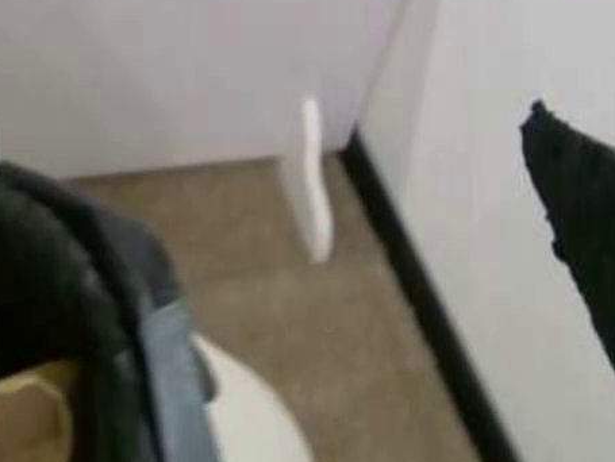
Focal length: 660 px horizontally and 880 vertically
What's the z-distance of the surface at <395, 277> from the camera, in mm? 914 millimetres.
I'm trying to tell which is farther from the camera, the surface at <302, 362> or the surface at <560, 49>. The surface at <302, 362>.
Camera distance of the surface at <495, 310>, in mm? 755 millimetres.
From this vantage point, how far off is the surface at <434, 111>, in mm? 809 millimetres.
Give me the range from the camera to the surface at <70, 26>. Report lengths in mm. 663 millimetres.
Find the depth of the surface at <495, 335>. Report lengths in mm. 759 millimetres.
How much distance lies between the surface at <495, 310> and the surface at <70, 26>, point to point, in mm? 508 millimetres.
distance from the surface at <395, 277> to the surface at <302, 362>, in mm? 170 millimetres.
